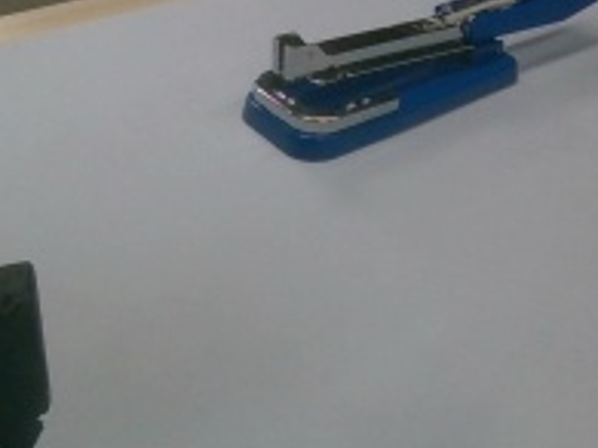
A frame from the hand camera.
Prompt: depth of the spot at pixel (23, 72)
(in centimeters) Leave out the unit.
Response: 33.4

Prompt: Tell me the distance between the camera and the spot at pixel (409, 443). (in centimeters) Leave out the unit.
Response: 16.9

Prompt: distance the spot at pixel (424, 170) and the stapler seen at (421, 59)
(in centimeters) Leave out the unit.
Response: 6.2

Prompt: Is the spot at pixel (424, 170) or the spot at pixel (590, 403) the nearer one?
Response: spot at pixel (590, 403)

